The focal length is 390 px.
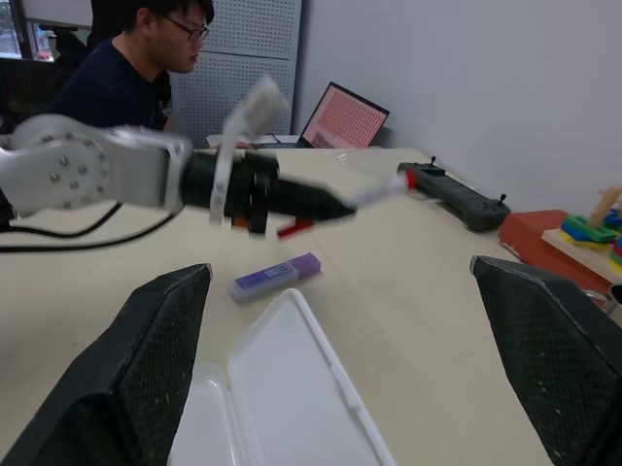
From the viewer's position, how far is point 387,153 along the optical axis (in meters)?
0.85

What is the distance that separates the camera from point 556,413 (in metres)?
0.07

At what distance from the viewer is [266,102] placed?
275 millimetres

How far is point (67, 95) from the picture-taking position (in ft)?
2.73

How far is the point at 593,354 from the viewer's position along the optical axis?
6.0 cm

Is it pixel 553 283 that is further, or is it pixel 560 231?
pixel 560 231

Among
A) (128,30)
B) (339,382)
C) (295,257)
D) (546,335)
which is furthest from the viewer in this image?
(128,30)

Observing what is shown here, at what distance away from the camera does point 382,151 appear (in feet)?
2.82

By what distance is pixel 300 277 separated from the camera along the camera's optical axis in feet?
1.42

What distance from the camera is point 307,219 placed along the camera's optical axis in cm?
33.0

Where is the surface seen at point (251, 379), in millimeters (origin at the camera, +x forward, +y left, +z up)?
(289, 43, -110)

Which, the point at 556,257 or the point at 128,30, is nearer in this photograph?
the point at 556,257

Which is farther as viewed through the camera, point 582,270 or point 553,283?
point 582,270

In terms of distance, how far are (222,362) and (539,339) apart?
0.29 m

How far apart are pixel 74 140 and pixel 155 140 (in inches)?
2.13

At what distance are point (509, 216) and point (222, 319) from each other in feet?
1.43

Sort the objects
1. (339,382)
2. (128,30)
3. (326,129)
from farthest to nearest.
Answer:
(326,129) → (128,30) → (339,382)

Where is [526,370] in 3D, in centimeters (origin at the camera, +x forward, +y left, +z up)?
(7.7, -4.5, -2.8)

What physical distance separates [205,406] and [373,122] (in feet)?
2.80

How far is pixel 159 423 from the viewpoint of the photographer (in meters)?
0.07

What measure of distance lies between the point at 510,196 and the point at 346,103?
1.868 ft

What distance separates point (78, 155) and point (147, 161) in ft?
0.14

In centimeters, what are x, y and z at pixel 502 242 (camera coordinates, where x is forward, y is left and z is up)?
(57.3, -29.3, -1.2)
